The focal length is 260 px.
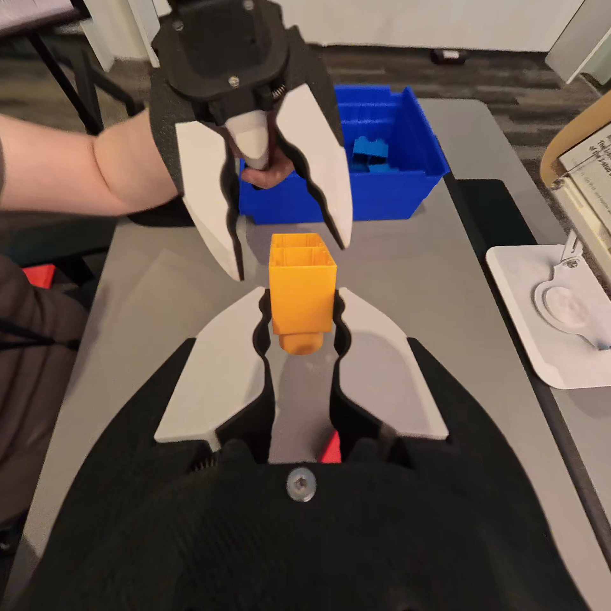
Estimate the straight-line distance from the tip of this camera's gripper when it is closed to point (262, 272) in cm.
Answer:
25.2

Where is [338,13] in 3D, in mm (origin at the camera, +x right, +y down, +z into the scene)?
(261, -2285, 2008)

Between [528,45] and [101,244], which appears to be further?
[528,45]

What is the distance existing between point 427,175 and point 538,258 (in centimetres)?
23.1

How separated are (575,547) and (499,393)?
0.155 m

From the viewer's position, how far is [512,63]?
7.592 ft

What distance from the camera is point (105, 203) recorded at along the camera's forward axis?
352 millimetres

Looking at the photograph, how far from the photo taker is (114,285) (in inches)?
14.31

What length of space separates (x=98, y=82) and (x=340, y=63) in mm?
1820

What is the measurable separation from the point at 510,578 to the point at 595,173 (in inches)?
16.04

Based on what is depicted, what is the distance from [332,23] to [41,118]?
87.58 inches

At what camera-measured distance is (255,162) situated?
0.192m

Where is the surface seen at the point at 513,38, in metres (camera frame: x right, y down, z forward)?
(1.802, -2.316, 2.225)

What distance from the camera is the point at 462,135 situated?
0.557 metres

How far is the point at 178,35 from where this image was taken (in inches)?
5.52

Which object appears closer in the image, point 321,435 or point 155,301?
point 321,435

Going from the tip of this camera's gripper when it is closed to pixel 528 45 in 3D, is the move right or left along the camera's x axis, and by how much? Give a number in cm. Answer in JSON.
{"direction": "right", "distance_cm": 198.2}

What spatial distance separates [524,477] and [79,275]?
0.796 m

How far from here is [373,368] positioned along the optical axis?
8.1 centimetres

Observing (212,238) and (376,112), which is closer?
(212,238)

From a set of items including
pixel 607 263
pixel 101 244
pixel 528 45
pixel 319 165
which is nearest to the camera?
pixel 319 165

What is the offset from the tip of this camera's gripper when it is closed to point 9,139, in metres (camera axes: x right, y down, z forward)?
(-0.313, -0.170, 0.127)

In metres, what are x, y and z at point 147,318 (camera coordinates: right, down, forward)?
(-0.214, 0.017, 0.346)

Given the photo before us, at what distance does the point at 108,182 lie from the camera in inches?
13.24

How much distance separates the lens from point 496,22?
212.3 centimetres

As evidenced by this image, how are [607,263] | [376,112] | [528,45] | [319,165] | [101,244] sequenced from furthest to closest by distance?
[528,45], [101,244], [376,112], [607,263], [319,165]

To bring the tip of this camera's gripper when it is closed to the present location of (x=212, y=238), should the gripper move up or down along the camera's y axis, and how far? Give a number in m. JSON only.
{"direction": "up", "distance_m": 0.032}
